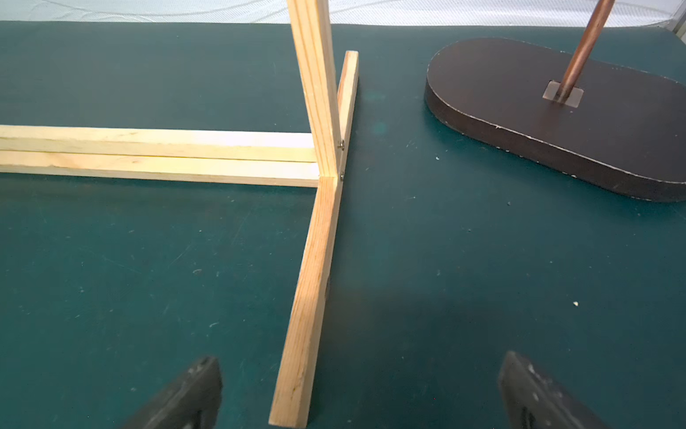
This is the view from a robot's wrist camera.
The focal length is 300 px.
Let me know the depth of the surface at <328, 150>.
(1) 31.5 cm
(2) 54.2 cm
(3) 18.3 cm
3
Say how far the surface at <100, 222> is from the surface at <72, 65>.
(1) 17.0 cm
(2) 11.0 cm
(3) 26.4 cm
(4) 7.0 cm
3
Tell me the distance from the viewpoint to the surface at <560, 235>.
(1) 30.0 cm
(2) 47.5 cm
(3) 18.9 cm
3
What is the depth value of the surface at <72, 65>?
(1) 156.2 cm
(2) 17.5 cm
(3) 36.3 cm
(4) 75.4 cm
3
